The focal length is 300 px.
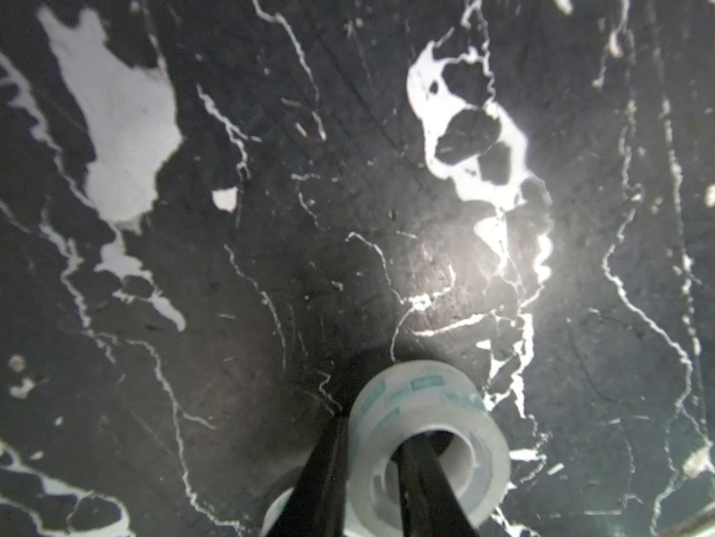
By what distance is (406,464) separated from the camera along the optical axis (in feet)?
0.255

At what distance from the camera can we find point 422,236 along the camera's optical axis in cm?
7.9

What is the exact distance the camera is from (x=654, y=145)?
0.247 feet

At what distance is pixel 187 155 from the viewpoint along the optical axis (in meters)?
0.070

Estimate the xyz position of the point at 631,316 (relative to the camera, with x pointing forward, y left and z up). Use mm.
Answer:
(90, -87, -14)

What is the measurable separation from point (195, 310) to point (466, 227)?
74 mm

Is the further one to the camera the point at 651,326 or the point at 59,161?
the point at 651,326

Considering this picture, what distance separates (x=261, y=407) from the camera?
91 mm

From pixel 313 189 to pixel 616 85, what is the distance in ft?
0.261

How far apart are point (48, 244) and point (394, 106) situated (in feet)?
0.283

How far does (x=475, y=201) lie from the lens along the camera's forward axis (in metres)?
0.077

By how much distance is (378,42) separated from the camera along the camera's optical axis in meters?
0.065

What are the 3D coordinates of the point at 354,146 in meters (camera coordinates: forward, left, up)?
(0.071, 0.001, 0.027)

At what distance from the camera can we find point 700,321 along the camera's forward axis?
93mm

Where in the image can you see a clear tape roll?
[435, 404]
